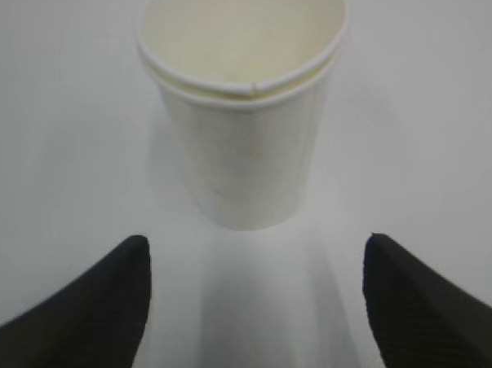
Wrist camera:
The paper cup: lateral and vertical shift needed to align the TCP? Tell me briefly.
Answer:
Just 0.006 m to the left and 0.054 m up.
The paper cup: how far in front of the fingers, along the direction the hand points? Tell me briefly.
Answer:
Looks like 0.073 m.
